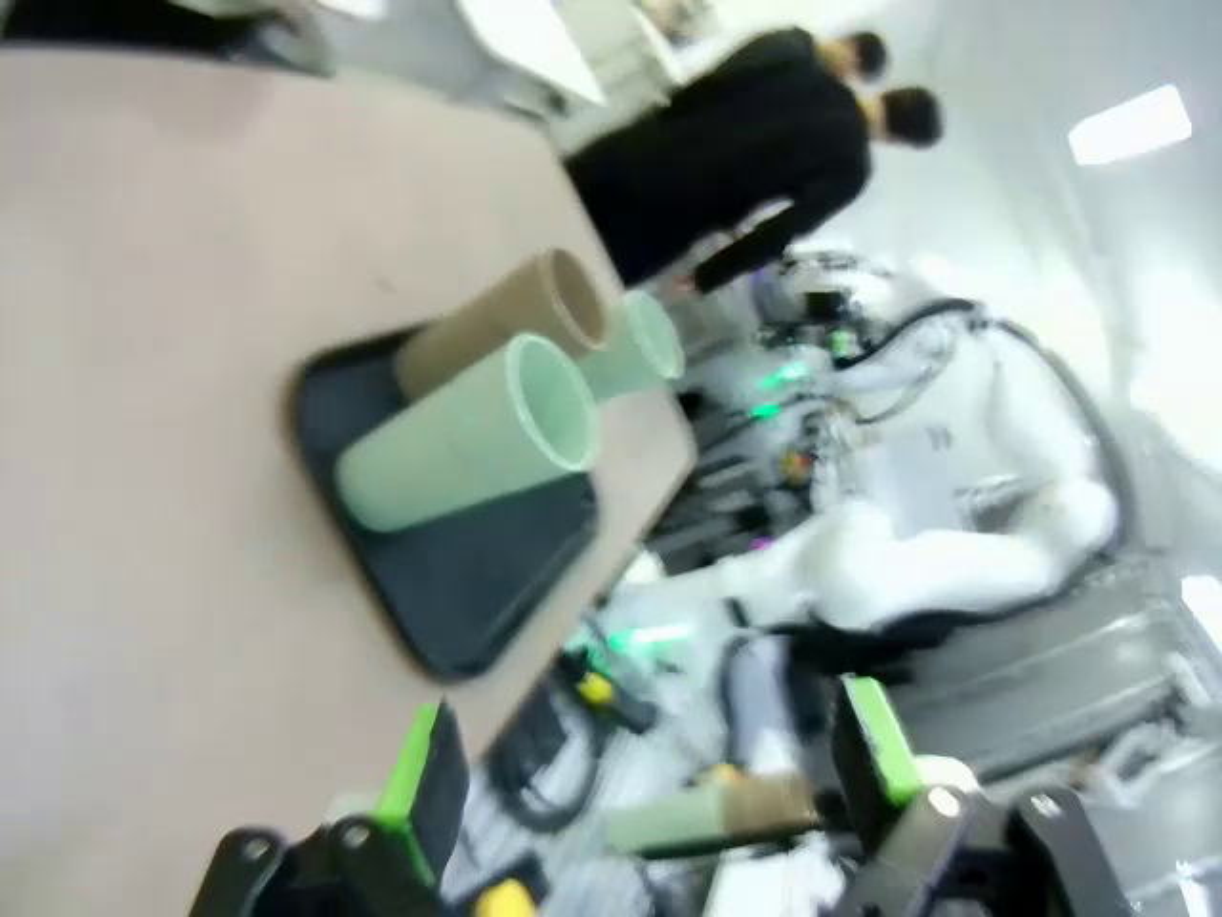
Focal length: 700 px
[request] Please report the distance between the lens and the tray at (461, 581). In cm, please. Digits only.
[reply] 52.6
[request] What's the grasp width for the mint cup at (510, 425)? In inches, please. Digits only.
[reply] 2.9
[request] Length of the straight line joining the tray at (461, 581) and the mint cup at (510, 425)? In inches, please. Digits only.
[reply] 7.7
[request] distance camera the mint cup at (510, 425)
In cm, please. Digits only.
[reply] 37.6
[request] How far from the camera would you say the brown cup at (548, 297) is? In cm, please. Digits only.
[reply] 46.2
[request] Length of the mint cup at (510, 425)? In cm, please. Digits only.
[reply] 18.0
